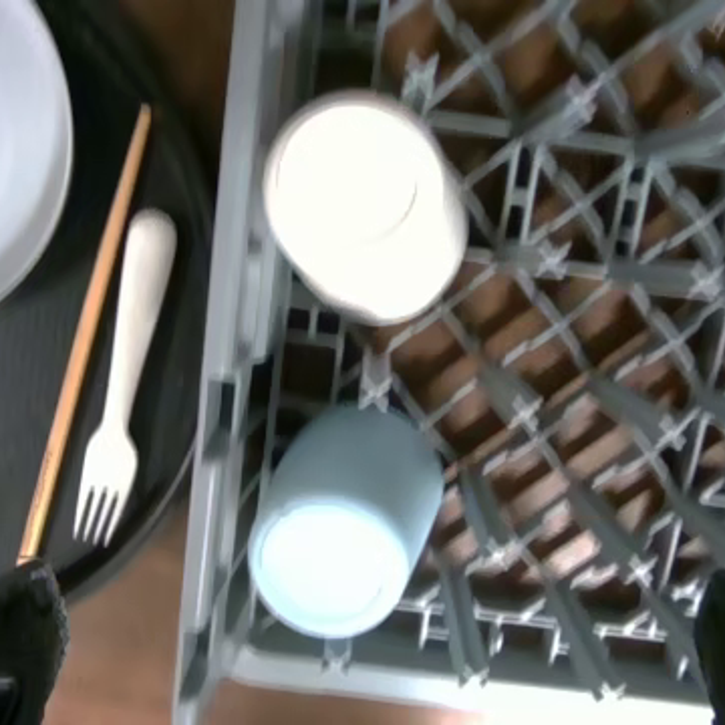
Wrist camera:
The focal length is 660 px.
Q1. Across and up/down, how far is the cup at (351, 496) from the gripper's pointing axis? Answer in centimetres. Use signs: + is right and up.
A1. -0.7, -6.3

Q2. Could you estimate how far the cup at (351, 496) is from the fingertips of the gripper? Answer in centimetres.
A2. 12.8

